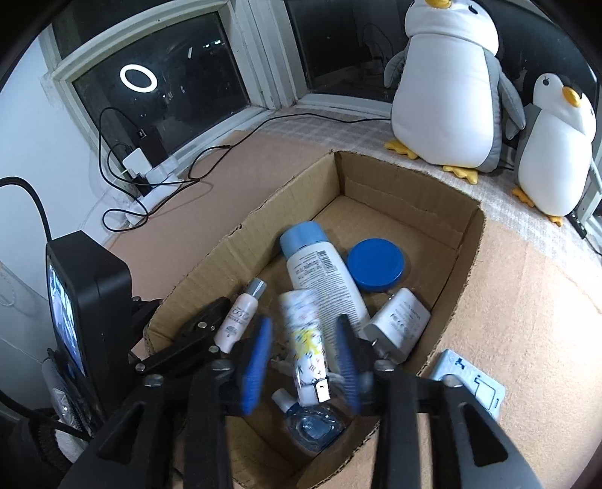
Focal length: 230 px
How far is the white charger seen at x=401, y=319 from me, looking through this camera, in centimetres? Just the number.
14.5
depth of the cardboard box seen at x=379, y=186
[centimetres] Just the number.
22.6
Estimate the distance between the camera and the patterned tube seen at x=305, y=343. [centimetres] Just the number.
14.3
what depth is pixel x=258, y=435 at
[centimetres] Just the number.
14.7
hey which is further back, pixel x=210, y=180 or pixel x=444, y=331
pixel x=210, y=180
